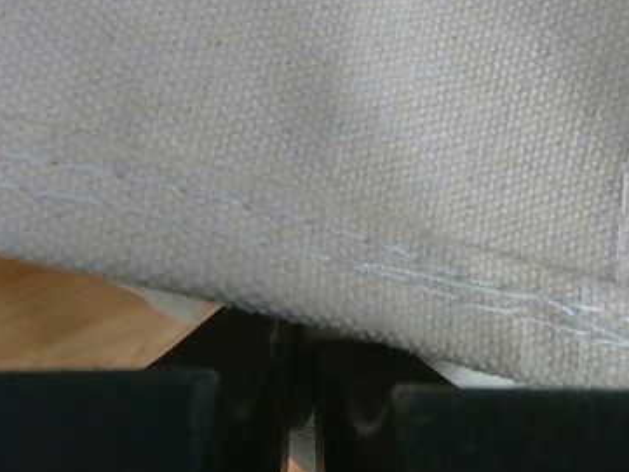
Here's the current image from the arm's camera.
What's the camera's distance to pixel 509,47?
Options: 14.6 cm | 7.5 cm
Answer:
7.5 cm
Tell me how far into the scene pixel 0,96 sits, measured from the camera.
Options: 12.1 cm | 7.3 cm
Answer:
7.3 cm
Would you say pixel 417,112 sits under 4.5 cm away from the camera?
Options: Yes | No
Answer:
No
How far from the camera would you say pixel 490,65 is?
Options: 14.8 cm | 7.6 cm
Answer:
7.6 cm
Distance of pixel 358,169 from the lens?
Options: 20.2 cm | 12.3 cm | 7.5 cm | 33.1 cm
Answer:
7.5 cm
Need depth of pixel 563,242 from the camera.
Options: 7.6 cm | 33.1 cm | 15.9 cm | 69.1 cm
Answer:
7.6 cm
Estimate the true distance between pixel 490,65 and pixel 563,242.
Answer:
2.2 cm
